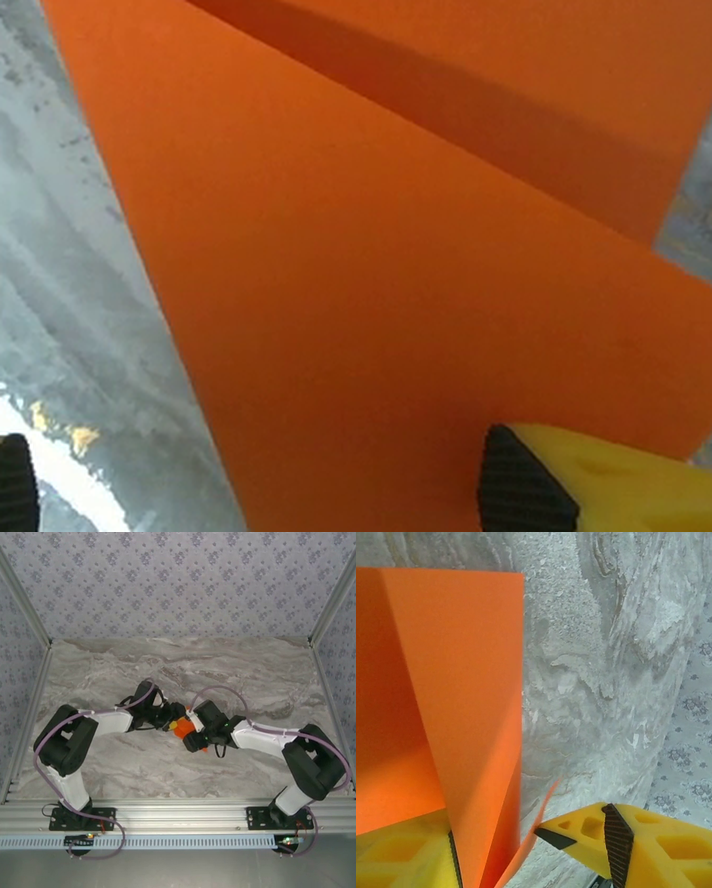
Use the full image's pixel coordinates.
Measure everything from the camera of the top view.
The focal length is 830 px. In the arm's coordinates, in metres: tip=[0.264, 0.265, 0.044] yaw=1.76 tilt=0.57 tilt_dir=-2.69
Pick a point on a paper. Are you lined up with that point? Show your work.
Paper: pixel (415, 74)
Going straight down, the gripper lands at: (278, 437)
Offset right in the image: about 0.020 m
Offset up in the image: about 0.048 m
Image right, in the arm's axes = (cos(yaw), sin(yaw)) = (cos(1.76), sin(1.76)) = (-0.188, 0.982)
Image up, in the arm's axes = (-sin(yaw), cos(yaw)) = (-0.982, -0.188)
Move = offset right * image right + offset up * image up = 0.020 * (-0.188, 0.982) + 0.048 * (-0.982, -0.188) = (-0.051, 0.011) m
Goal = tip + move = (0.264, 0.265) + (-0.051, 0.011) = (0.213, 0.276) m
Distance to move = sqrt((-0.051)^2 + 0.011^2) = 0.052 m
Lined up (within 0.02 m)? 0.052 >= 0.02, so no
